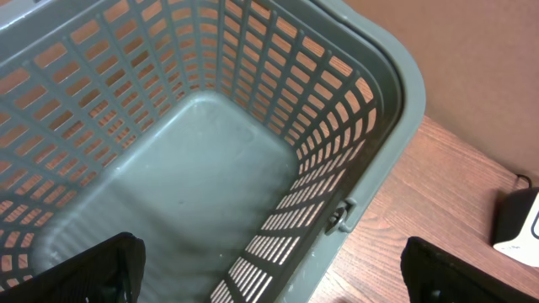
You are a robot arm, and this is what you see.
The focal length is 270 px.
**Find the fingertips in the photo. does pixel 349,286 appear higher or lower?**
lower

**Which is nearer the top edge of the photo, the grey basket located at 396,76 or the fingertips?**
the grey basket located at 396,76

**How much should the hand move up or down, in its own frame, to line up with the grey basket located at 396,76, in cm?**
up: 2.8 centimeters

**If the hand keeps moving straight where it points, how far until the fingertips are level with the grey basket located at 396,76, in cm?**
16.6 centimeters

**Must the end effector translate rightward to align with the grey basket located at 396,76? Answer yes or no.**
yes

